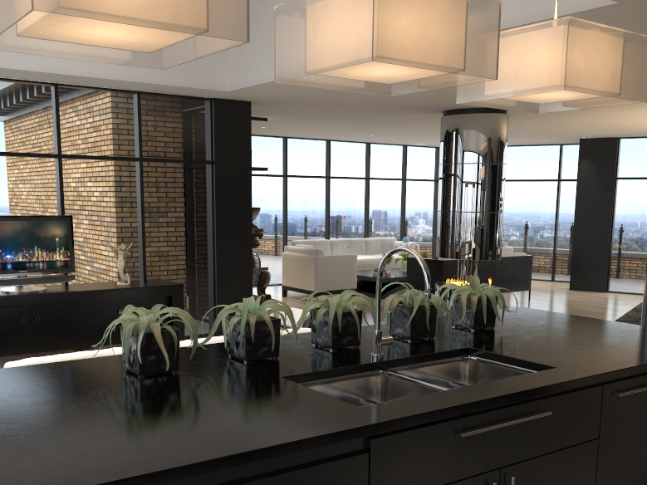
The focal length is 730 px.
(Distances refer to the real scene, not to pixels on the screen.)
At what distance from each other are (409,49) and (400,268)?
1152 centimetres

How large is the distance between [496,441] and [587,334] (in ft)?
4.02

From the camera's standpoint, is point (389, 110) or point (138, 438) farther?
point (389, 110)

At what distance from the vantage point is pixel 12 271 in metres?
6.95

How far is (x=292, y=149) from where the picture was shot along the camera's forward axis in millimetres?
13992

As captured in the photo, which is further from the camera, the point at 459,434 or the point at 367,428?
the point at 459,434

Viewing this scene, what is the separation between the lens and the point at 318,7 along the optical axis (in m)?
2.44

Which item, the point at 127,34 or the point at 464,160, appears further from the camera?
the point at 464,160

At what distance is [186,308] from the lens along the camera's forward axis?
8.54 meters

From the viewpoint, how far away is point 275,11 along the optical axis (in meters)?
2.65

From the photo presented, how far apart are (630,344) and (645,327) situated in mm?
467

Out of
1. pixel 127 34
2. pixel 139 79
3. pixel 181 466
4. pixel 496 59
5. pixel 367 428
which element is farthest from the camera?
pixel 139 79

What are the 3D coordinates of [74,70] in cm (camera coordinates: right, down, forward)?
(-231, -158, 707)

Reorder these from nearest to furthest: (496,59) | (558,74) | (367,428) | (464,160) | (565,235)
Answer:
(367,428)
(496,59)
(558,74)
(464,160)
(565,235)

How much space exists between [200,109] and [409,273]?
4.47 m

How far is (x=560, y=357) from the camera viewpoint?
270 centimetres

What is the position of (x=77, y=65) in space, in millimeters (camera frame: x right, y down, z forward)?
(-2285, -1632, 7081)

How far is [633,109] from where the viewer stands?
9.08 m

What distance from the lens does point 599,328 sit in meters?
3.33

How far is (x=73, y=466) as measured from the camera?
1.55 meters

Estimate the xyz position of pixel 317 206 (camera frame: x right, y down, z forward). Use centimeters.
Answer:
(-11, -69, 1439)

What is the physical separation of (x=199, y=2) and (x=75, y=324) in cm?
577

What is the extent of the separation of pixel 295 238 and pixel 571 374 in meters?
11.8
